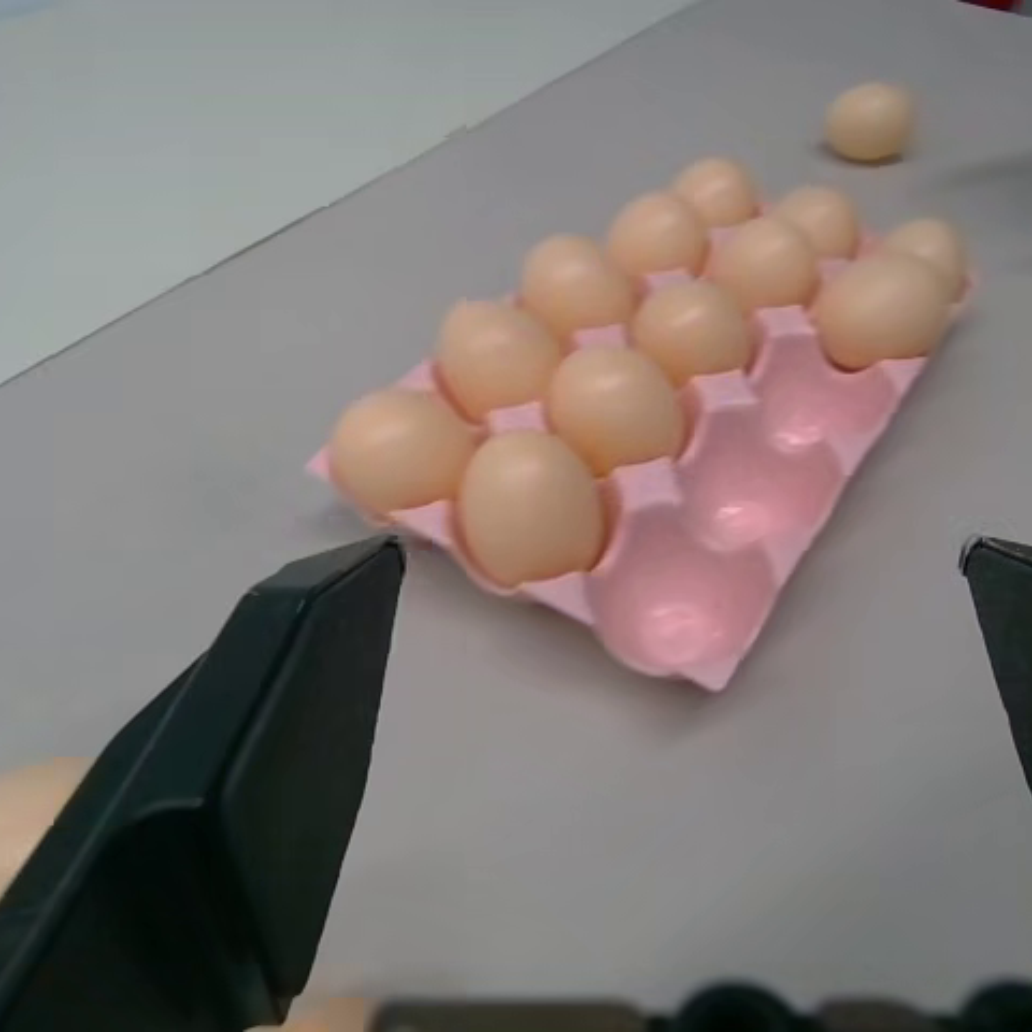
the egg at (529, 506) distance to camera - 21.1 cm
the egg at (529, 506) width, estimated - 3.7 cm
